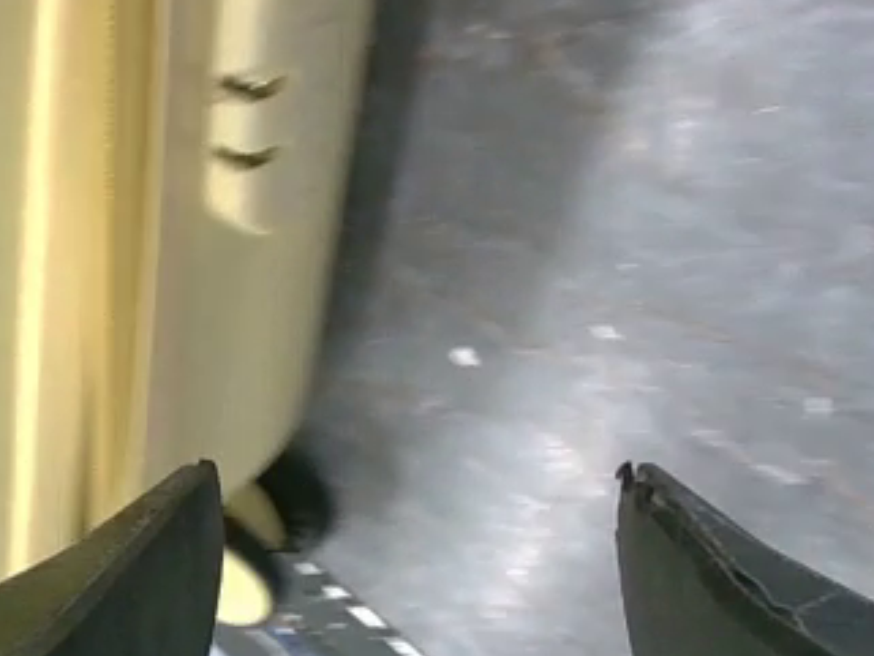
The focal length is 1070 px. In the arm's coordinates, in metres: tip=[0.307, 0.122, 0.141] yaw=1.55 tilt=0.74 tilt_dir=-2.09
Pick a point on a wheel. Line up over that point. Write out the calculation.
Wheel: pixel (251, 583)
Spot straight below the gripper: (786, 188)
Error right in the image ≈ -0.152 m
Error up in the image ≈ -0.182 m
Image right, in the arm's axes = (cos(yaw), sin(yaw)) = (cos(1.55), sin(1.55)) = (0.021, 1.000)
Image up, in the arm's axes = (-sin(yaw), cos(yaw)) = (-1.000, 0.021)
Move = error right × image right + error up × image up = -0.152 × (0.021, 1.000) + (-0.182) × (-1.000, 0.021) = (0.179, -0.156) m
New position = tip + move = (0.307, 0.122) + (0.179, -0.156) = (0.486, -0.034) m
Distance to move = √(0.179² + (-0.156)²) = 0.237 m
Already lined up (within 0.02 m)? 0.237 ≥ 0.02, so no
